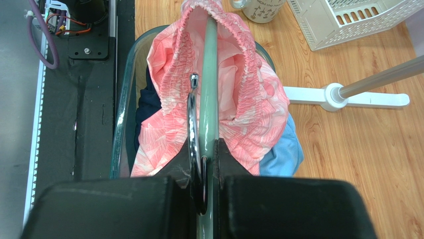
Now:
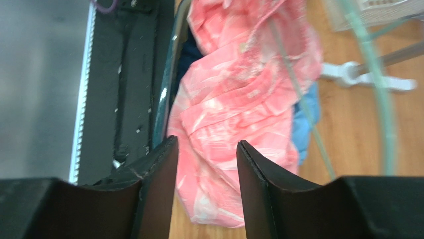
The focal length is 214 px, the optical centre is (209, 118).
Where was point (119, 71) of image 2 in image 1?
[75, 128]
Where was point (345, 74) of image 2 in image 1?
[331, 98]
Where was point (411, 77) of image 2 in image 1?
[403, 91]
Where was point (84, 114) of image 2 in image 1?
[37, 183]
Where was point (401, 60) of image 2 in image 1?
[387, 83]
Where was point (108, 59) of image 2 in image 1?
[62, 116]
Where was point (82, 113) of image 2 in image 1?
[35, 182]
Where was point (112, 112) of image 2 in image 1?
[69, 175]
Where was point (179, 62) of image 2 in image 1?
[137, 114]
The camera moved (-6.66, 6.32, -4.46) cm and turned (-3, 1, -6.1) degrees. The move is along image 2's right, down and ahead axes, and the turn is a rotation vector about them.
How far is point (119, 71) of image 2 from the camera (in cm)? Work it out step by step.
In image 1: (75, 128)
Lens distortion: small
With the camera's turn undone = (75, 128) rotated by (3, -1, 6.1) degrees = (70, 102)
Parallax in x = 70 - 119 = -49 px
Pixels from centre = 70 - 209 = -139 px
Depth = (focal length × move right - pixels from centre × move ahead) / parallax = (214 × (-6.66) - (-139) × (-4.46)) / (-49) = (-1425.24 - 619.94) / (-49) = -2045.18 / (-49) = 41.7 cm
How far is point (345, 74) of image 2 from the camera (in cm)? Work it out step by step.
In image 1: (331, 98)
Lens distortion: small
With the camera's turn undone = (331, 98) rotated by (3, -1, 6.1) degrees = (329, 100)
Parallax in y = 100 - 74 = 26 px
Pixels from centre = 100 - 118 = -18 px
Depth = (focal length × move down - pixels from centre × move ahead) / parallax = (214 × 6.32 - (-18) × (-4.46)) / 26 = (1352.48 - 80.28) / 26 = 1272.2 / 26 = 48.9 cm
